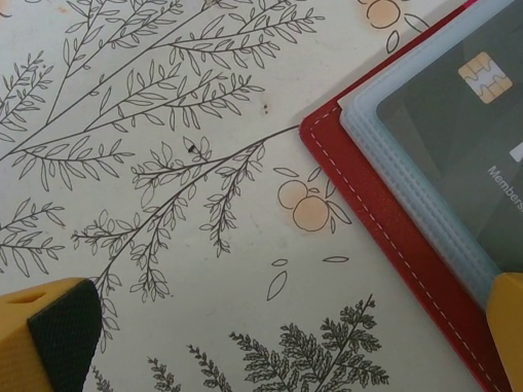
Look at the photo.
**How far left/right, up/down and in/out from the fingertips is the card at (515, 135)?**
right: 0.054 m / up: 0.032 m / forward: 0.021 m

